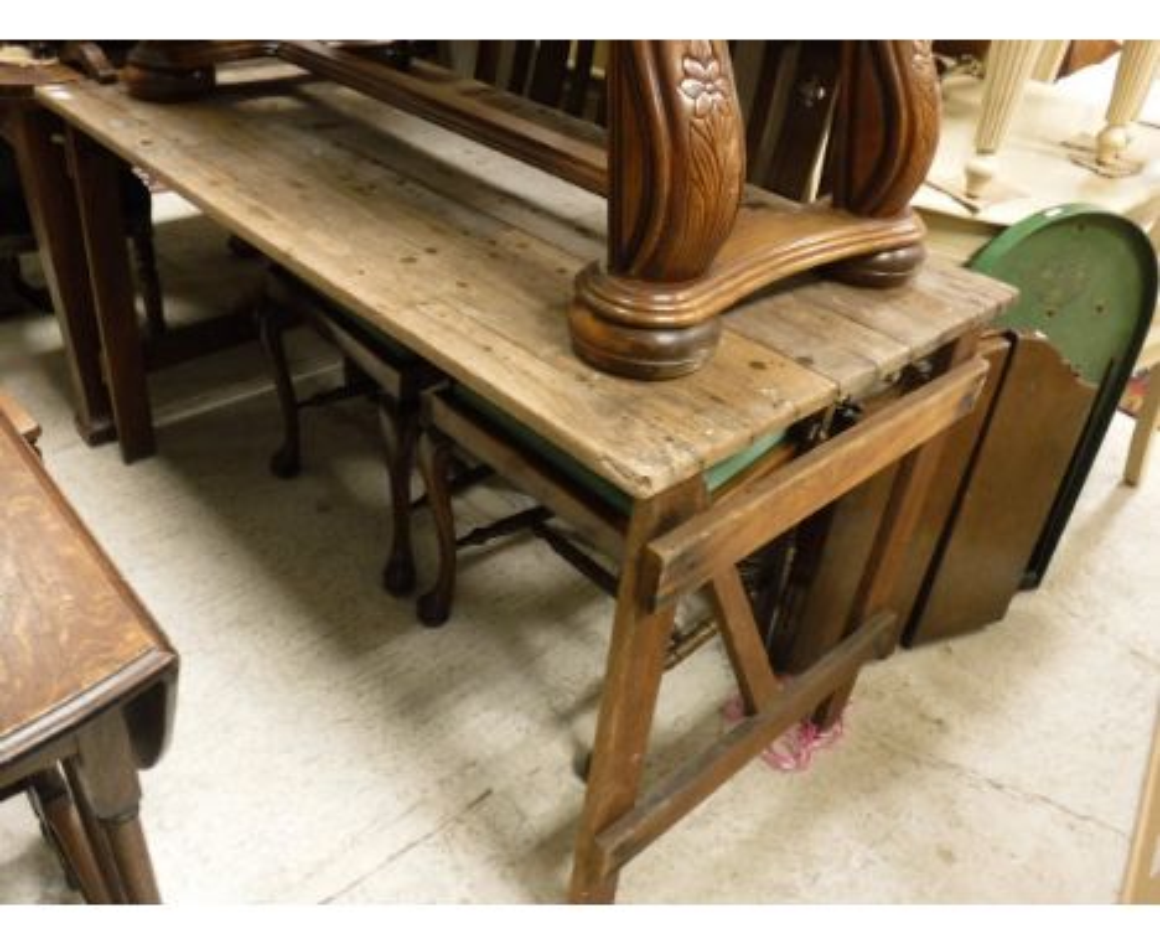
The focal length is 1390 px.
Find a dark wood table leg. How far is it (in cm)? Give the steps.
Pixel: (625, 697)
Endpoints: (586, 901), (665, 494)
Size in the image = √((665 − 586)² + (901 − 494)²) = 415 px
Actual size ≈ 53.3 cm
Distance = focal length × actual size / size in the image = 1390 × 53.3 / 415 = 178.5 cm
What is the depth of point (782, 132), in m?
2.495
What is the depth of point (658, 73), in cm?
150.8
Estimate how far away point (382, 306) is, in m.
1.774
